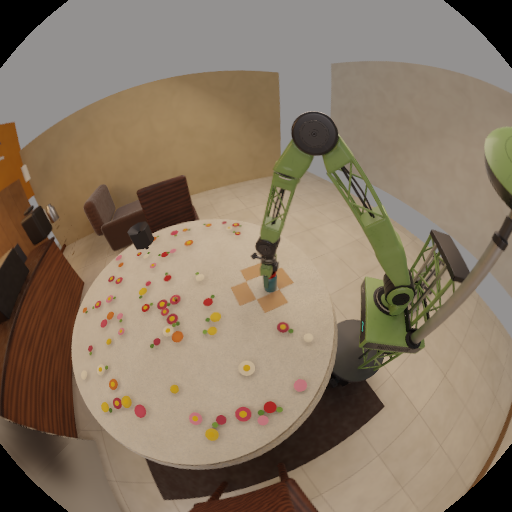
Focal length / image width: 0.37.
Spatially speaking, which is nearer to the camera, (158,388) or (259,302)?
(158,388)

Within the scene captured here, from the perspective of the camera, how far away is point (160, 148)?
2851mm

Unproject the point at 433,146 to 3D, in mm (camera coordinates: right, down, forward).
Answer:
(3402, -2099, 2080)

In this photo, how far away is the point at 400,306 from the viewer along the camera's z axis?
63.1 centimetres

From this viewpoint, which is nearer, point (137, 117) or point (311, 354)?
point (311, 354)

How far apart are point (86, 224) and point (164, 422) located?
4238 millimetres

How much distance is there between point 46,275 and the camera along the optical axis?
120.2 centimetres

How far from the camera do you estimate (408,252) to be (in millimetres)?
2147

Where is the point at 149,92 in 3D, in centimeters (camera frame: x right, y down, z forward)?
(-184.2, -282.9, 206.9)

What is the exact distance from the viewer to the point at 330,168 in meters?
0.450

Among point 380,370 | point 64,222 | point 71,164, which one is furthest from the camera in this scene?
point 64,222

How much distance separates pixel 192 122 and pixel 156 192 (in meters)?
2.380

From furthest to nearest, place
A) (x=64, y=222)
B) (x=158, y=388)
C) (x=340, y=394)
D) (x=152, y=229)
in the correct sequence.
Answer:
1. (x=64, y=222)
2. (x=152, y=229)
3. (x=340, y=394)
4. (x=158, y=388)

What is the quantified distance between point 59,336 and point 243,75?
4913 millimetres

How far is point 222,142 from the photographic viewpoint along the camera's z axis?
3309 millimetres

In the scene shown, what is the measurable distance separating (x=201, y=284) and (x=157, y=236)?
67.1 centimetres

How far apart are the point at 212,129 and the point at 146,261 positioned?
3.105 metres

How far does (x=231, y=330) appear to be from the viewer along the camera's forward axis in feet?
2.644

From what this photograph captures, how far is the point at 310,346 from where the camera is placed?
0.726 meters

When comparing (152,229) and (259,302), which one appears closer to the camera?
(259,302)

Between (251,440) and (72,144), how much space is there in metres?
4.474

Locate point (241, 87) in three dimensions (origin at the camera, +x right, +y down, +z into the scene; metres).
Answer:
(-0.280, -3.254, 2.673)

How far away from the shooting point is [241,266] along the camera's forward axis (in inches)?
43.19
